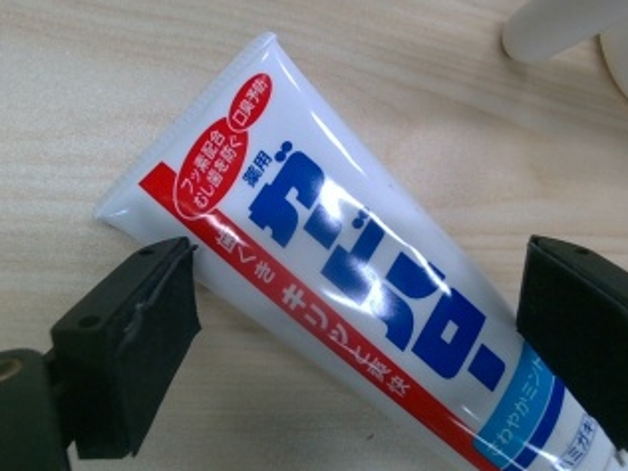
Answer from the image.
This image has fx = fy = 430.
Q1. need distance the toothpaste tube near 342,255 to the spot at pixel 362,173
A1. around 0.8 in

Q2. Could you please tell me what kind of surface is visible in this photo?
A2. It is a light surface with a wood-grain look.

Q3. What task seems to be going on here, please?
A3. Picking up or placing a tube

Q4. how far is it the spot at pixel 523,58 to the spot at pixel 64,352
A4. around 5.8 in

Q5. What's the distance from my viewpoint to the toothpaste tube near 342,255?
A5. around 3.9 in

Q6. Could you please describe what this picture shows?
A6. A white tube with blue and red Japanese lettering lies diagonally between two black gripper fingers, with part of a white object visible in the top right corner.

